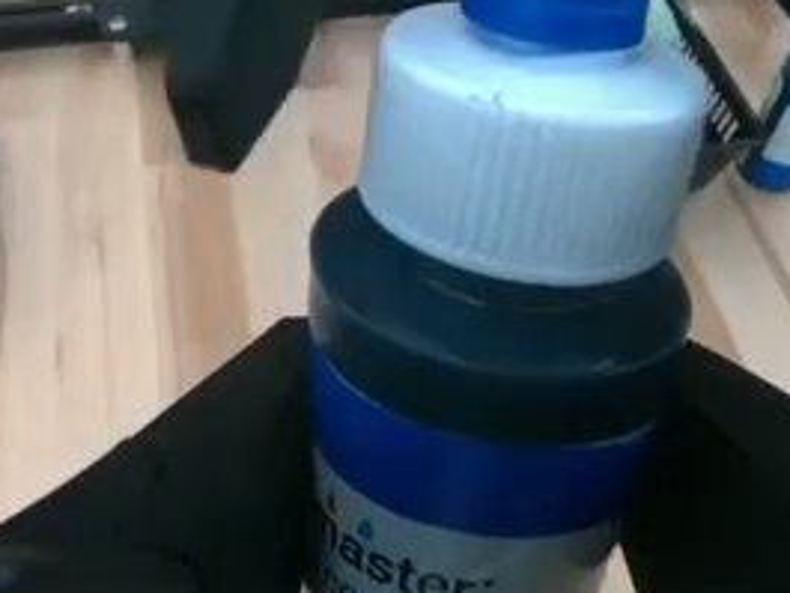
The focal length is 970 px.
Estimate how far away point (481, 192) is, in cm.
7.1
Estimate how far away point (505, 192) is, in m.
0.071
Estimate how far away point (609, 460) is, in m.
0.078
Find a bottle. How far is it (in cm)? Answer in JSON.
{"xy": [499, 293], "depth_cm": 7.4}
